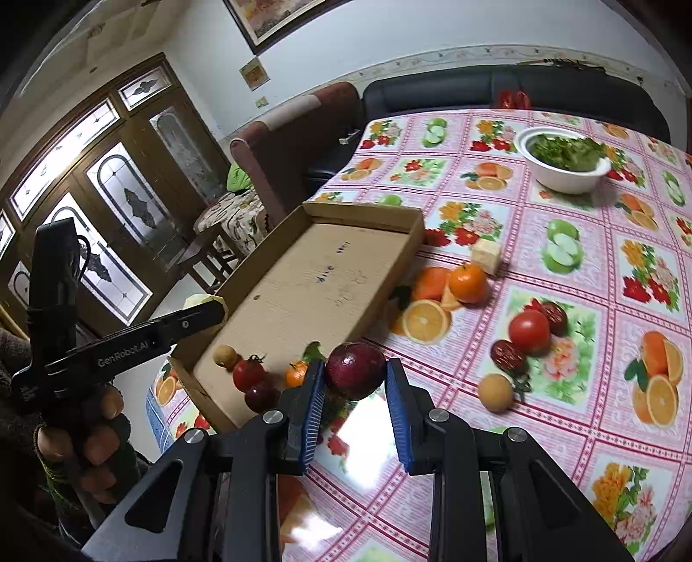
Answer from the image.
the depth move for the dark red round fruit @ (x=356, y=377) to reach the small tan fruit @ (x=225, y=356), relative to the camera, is farther
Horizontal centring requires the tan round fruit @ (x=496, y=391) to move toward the left.
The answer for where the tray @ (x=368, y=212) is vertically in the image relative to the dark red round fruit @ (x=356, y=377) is up.
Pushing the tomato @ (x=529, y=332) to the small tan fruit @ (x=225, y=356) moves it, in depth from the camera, farther
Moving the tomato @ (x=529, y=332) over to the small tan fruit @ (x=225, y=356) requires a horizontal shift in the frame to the left.
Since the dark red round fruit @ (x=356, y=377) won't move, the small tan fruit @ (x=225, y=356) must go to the right in the image to meet it.
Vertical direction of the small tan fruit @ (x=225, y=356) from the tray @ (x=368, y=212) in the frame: down
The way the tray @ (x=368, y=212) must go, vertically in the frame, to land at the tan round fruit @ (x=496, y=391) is down.
